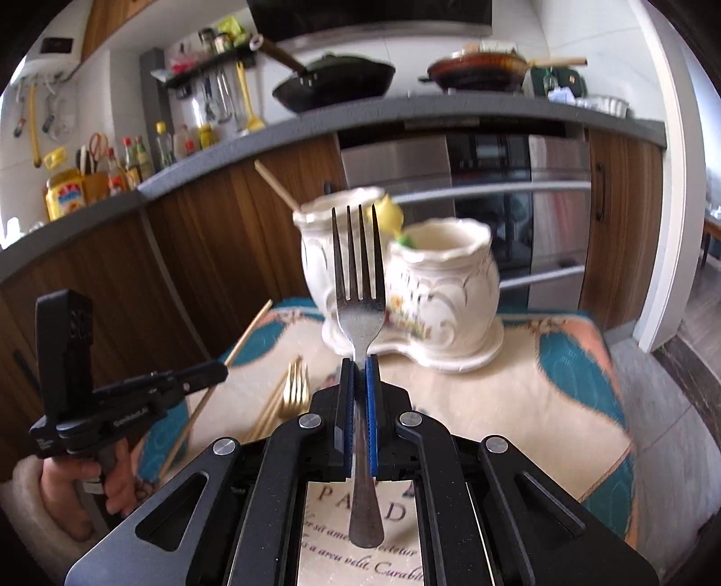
Determine whether the spot at pixel 149,336 or the spot at pixel 440,315 is closer to the camera.
the spot at pixel 440,315

Of the spot at pixel 201,241 and the spot at pixel 330,519, which sits deeper in the scene?
the spot at pixel 201,241

Which lies at the greater depth: the spot at pixel 193,357 or the spot at pixel 499,205?
the spot at pixel 193,357

How far off is the spot at pixel 225,160 from whoever took this picture? Measure in centimeters.
42.1 cm

